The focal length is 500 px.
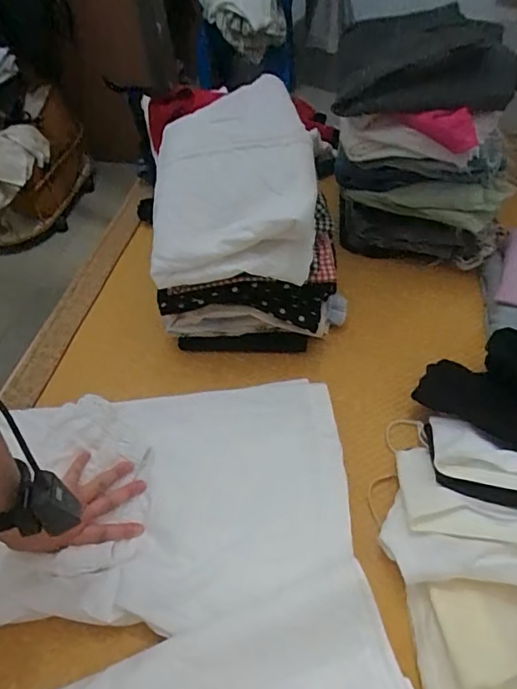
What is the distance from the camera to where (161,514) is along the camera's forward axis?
1.907 feet

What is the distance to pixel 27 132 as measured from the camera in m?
1.439

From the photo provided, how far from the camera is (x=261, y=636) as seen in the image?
471 mm

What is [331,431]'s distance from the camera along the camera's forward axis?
1.997 ft

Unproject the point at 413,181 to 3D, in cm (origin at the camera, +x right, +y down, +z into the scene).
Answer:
(23.0, -24.3, 74.0)

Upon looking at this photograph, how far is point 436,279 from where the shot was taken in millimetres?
799

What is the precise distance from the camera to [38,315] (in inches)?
62.82

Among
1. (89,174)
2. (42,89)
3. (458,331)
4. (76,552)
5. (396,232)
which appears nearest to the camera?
(76,552)

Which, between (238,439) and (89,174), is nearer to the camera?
(238,439)

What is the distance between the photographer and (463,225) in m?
0.741

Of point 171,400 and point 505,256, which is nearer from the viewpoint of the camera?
point 171,400

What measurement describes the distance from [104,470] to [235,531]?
0.571 feet

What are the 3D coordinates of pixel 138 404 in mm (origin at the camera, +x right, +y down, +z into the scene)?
(-156, 78, 649)

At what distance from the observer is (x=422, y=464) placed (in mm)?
565

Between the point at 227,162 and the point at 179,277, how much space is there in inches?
6.08

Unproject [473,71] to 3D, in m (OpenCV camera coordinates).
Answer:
(0.272, -0.346, 0.631)

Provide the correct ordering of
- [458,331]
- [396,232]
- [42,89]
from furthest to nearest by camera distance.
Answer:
[42,89]
[396,232]
[458,331]

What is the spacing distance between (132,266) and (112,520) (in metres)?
0.457

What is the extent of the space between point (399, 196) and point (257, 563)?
55.0 centimetres

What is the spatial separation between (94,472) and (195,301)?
0.245 m

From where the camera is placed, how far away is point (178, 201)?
61.5 cm

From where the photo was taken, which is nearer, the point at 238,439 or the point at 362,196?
the point at 238,439

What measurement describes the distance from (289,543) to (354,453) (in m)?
0.150
